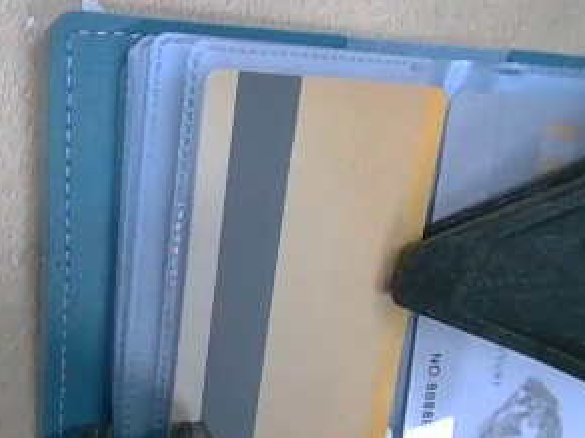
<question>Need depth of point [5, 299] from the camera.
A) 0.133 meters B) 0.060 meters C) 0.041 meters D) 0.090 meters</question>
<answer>A</answer>
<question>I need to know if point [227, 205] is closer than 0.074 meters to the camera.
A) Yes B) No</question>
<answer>B</answer>
